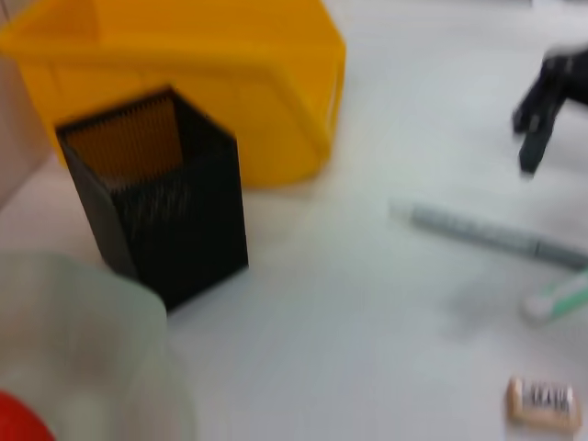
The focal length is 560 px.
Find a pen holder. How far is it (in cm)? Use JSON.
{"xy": [162, 197], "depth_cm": 28.0}
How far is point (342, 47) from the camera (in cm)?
46.4
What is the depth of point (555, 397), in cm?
28.3
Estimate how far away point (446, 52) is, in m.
0.58
